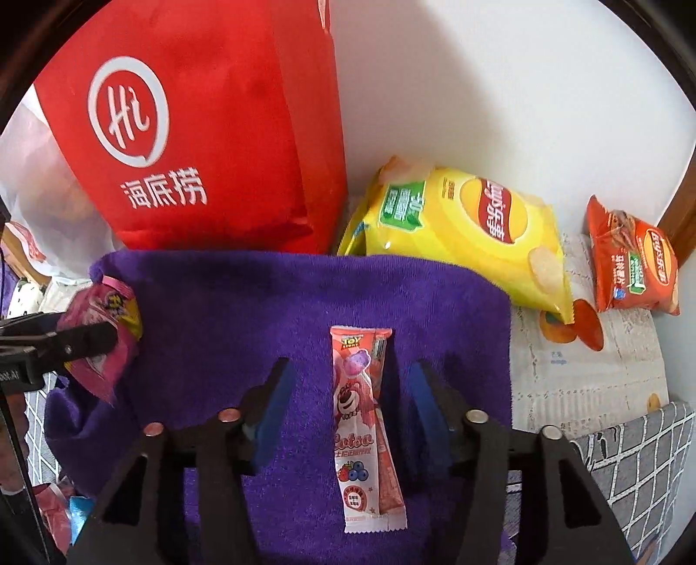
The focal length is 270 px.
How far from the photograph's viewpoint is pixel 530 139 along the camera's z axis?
0.174 meters

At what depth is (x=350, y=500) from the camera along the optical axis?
0.314 ft

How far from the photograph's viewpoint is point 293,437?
0.135 m

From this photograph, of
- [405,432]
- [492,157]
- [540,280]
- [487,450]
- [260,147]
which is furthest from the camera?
[492,157]

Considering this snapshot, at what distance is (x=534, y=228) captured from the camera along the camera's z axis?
0.173 metres

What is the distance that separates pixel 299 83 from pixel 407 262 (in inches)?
4.67

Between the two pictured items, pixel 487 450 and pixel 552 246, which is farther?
pixel 552 246

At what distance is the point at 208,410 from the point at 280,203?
0.136 m

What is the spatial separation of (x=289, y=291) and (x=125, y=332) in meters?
0.122

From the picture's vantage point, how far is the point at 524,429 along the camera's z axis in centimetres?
12.9

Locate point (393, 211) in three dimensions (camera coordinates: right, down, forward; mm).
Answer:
(27, -56, 171)

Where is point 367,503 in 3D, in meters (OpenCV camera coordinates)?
(0.006, 0.092, 0.092)

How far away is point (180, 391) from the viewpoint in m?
0.149

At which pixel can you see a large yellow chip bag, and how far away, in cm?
[470,234], 16.8 cm

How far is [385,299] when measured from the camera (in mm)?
165

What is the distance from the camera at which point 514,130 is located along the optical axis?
17.3 centimetres

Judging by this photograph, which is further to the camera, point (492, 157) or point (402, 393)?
point (492, 157)

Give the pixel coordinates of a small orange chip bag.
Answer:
(633, 260)

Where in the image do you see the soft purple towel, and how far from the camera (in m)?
[244, 313], 0.180 m

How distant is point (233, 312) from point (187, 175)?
10.1 centimetres
